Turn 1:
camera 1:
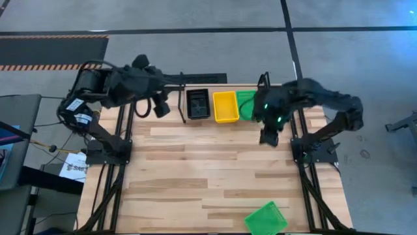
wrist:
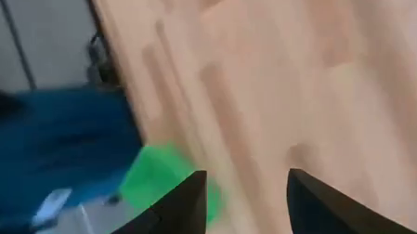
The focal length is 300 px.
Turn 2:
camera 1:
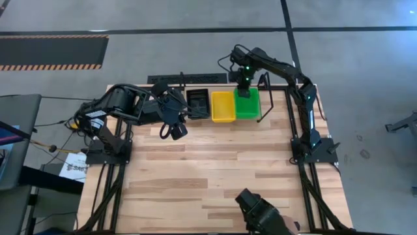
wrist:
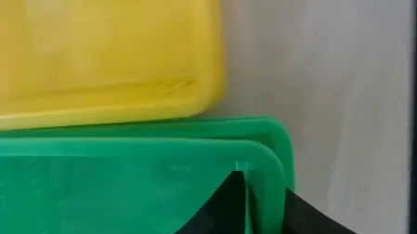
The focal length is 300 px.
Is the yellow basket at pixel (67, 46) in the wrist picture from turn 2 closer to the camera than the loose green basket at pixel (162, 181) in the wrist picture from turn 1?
Yes.
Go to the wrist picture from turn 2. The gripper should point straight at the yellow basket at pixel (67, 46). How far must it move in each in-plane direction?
3.6 inches to the left, 1.7 inches up.
